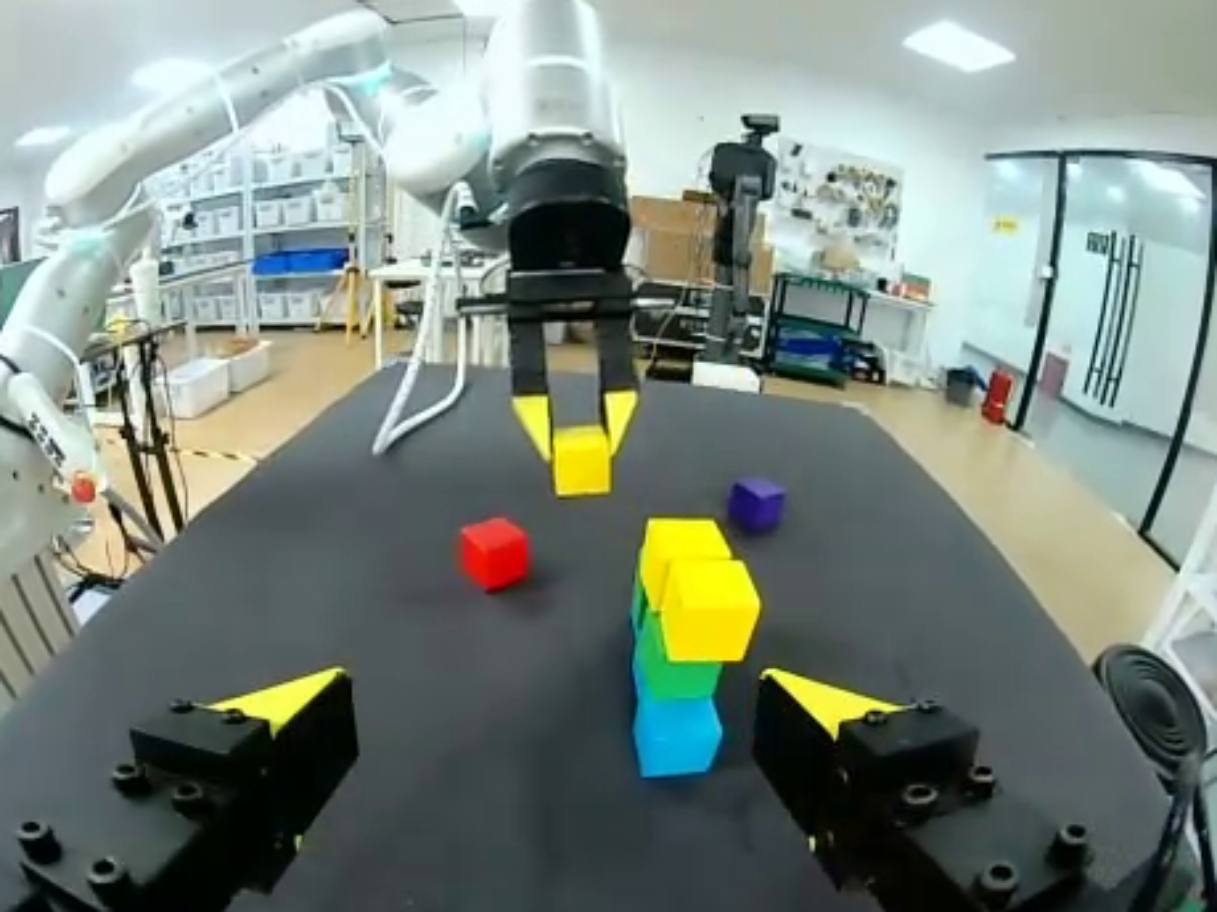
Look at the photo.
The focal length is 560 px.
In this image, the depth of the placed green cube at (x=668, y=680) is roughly 216 millimetres.
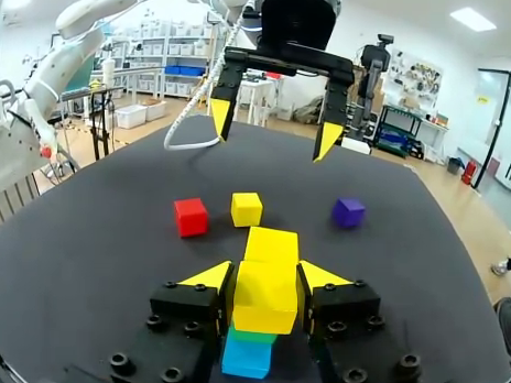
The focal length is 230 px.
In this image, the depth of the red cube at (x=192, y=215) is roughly 233 millimetres.
